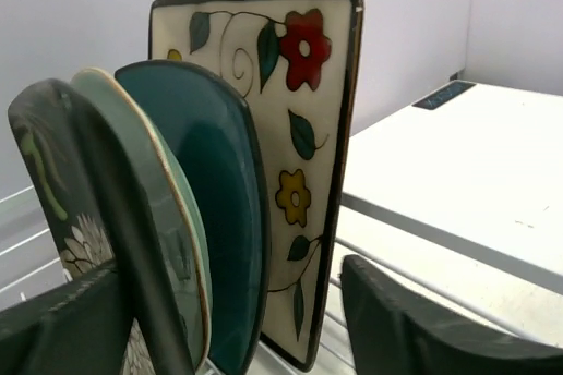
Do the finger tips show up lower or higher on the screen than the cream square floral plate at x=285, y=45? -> lower
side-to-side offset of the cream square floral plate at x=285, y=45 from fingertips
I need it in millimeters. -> right by 21
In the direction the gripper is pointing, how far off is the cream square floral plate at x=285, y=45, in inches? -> 5.1
